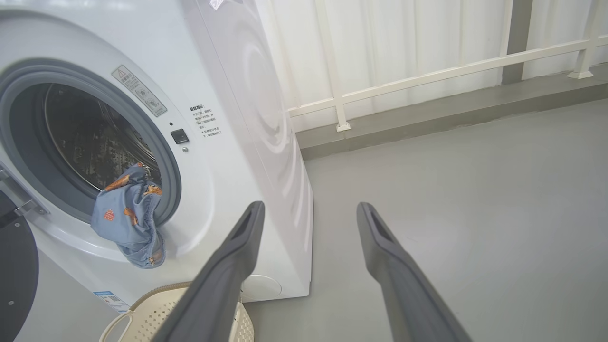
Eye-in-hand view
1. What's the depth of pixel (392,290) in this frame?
0.072 m
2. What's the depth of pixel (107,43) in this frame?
0.295 m
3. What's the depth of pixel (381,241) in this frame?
0.085 m
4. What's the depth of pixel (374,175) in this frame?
0.957 m
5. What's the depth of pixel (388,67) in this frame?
1.142 m
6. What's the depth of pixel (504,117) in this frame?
1.038 m
